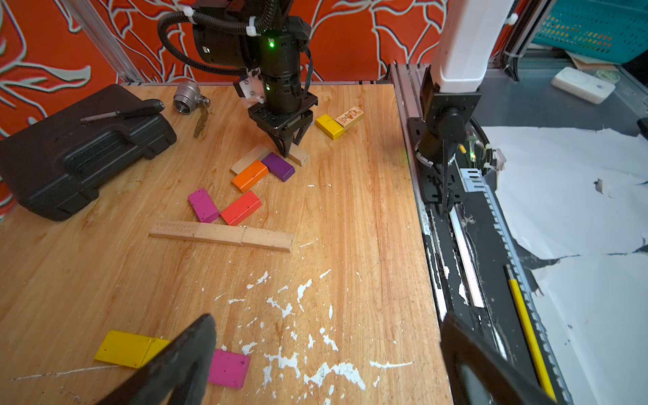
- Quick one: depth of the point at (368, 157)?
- That's 441 mm.
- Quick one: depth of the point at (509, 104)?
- That's 516 mm.
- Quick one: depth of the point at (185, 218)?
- That's 383 mm.
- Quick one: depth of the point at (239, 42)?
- That's 271 mm.
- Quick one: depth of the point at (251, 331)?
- That's 292 mm.
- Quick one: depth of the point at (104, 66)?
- That's 593 mm.
